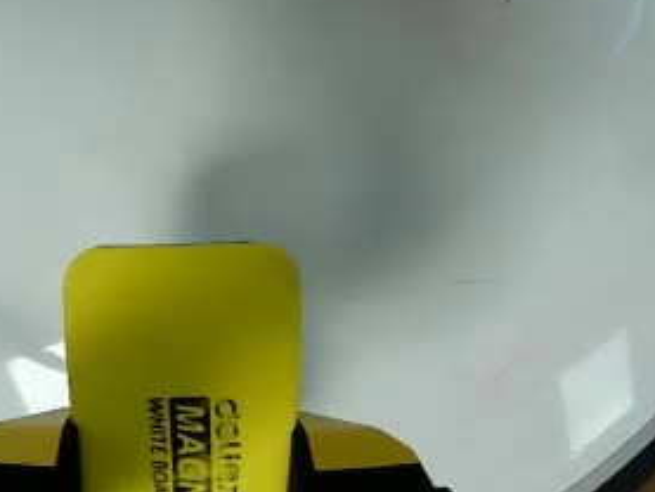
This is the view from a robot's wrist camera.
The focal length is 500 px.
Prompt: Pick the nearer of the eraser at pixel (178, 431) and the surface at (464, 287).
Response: The eraser at pixel (178, 431)

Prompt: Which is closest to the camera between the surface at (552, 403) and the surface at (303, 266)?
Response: The surface at (303, 266)

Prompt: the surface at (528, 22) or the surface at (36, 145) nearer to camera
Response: The surface at (36, 145)

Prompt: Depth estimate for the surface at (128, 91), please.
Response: 17.6 centimeters

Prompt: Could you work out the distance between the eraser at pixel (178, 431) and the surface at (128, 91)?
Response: 13.7 centimeters

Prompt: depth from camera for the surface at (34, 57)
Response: 16.6 centimeters

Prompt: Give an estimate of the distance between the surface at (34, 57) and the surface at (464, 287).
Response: 20.6 centimeters

